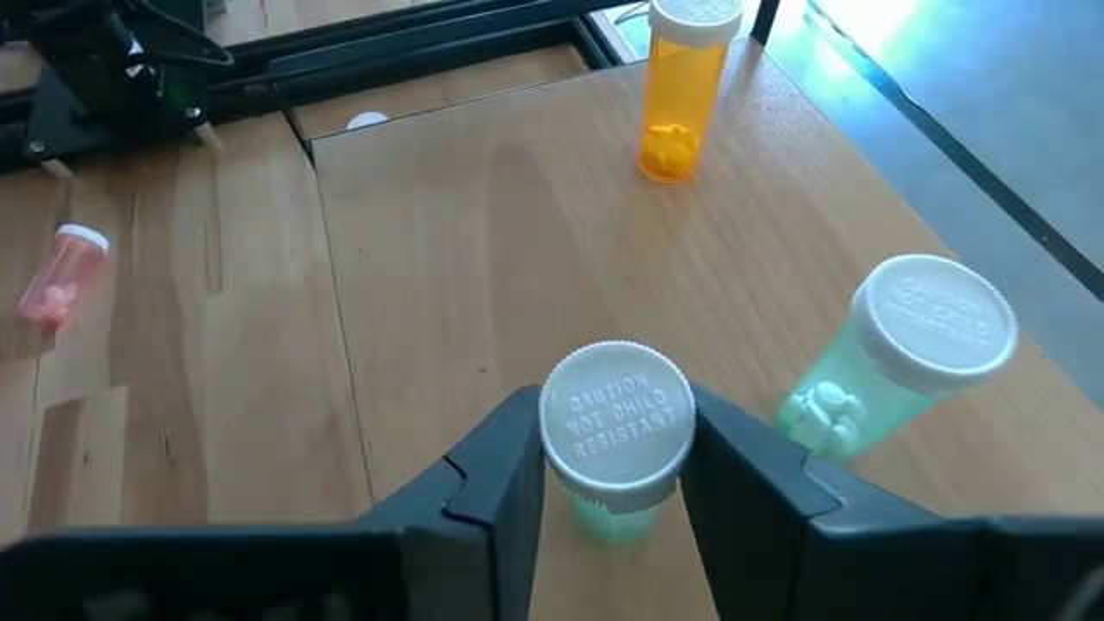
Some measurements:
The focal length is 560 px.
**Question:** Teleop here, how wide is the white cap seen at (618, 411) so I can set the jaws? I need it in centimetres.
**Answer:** Around 2.5 cm

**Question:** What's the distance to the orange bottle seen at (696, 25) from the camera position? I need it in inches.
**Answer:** Around 6.0 in

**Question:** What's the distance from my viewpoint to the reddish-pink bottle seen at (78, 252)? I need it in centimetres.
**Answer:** Around 35.7 cm

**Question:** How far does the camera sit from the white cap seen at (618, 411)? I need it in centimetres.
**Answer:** Around 8.9 cm

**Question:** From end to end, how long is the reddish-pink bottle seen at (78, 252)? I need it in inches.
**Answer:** Around 2.6 in

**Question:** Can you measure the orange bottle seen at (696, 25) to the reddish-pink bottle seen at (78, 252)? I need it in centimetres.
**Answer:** Around 40.8 cm

